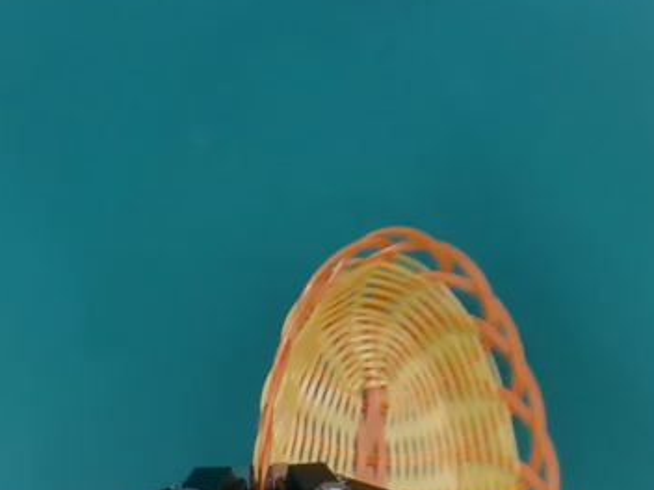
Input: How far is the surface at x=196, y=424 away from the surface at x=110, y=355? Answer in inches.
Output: 2.2 inches
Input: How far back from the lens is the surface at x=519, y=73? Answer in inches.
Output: 16.2 inches
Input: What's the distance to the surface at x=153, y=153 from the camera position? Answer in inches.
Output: 16.6 inches
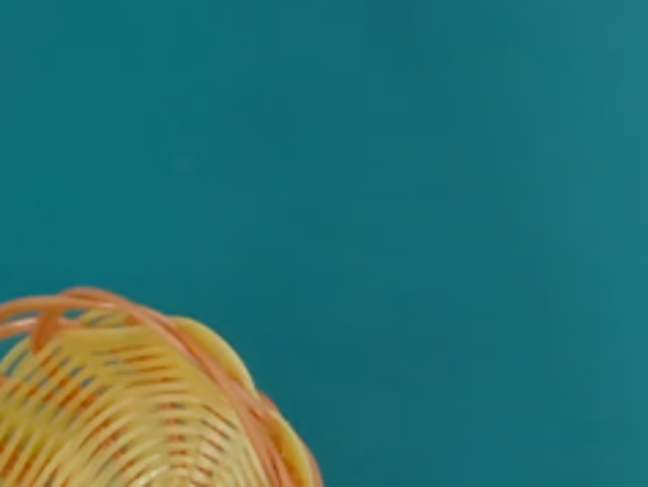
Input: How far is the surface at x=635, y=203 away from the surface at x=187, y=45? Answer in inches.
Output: 9.3 inches
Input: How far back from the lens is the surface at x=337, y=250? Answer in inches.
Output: 22.1 inches
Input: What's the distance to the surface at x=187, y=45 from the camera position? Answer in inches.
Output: 22.4 inches
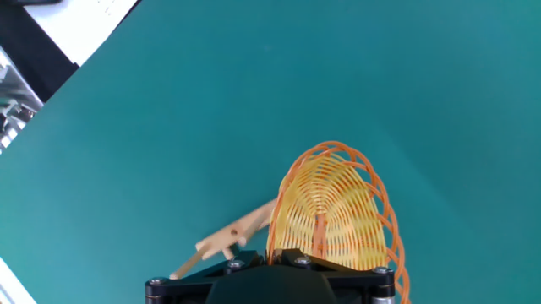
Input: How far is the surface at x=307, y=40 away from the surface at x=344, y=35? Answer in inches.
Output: 1.7 inches
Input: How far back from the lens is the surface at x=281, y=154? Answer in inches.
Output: 18.5 inches
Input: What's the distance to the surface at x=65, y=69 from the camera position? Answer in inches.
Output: 20.5 inches
